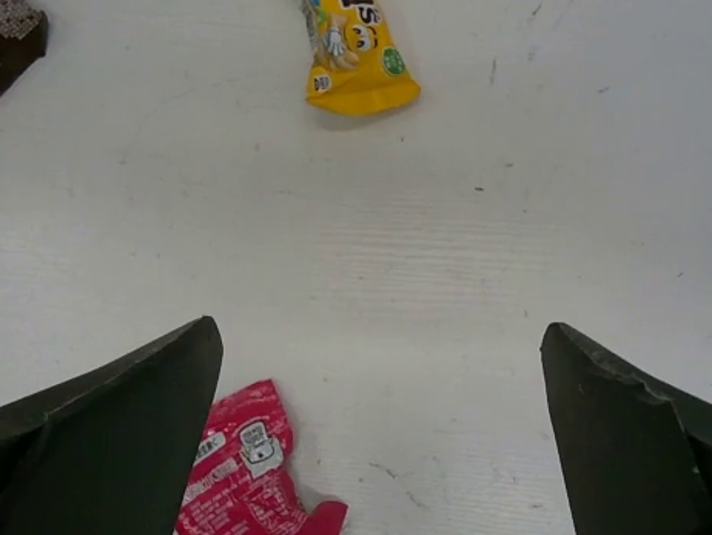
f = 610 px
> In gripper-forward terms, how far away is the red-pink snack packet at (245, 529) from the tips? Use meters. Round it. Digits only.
0.01
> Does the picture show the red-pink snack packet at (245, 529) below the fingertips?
Yes
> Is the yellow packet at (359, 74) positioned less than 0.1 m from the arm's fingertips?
No
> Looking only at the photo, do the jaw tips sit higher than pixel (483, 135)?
No
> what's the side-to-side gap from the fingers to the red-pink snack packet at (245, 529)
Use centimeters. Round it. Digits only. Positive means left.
+8
